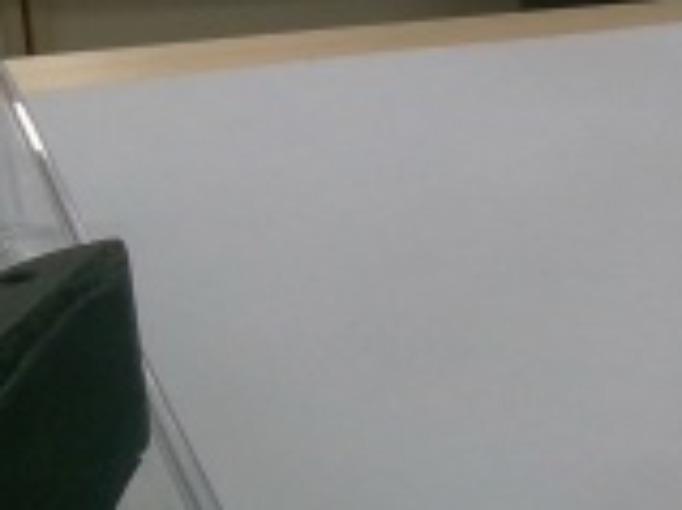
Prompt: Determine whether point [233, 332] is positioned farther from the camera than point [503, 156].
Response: No.

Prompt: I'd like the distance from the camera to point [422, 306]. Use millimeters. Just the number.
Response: 294

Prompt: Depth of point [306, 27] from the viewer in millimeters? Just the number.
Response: 1743

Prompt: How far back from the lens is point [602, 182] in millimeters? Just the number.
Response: 374

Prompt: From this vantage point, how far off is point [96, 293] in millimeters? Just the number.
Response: 83

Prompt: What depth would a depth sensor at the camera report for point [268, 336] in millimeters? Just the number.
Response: 280

